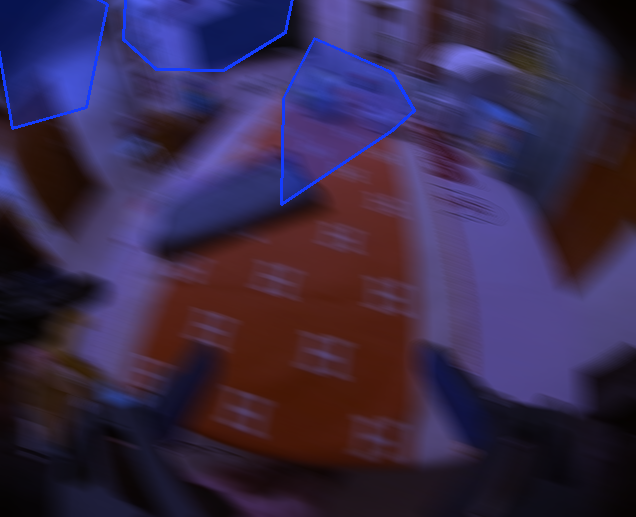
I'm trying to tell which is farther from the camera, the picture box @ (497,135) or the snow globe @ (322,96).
the snow globe
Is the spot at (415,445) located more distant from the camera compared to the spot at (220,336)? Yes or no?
no
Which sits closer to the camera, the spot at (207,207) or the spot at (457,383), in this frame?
the spot at (457,383)
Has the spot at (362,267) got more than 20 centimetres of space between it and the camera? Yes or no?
yes
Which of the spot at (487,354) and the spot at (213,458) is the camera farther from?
the spot at (213,458)
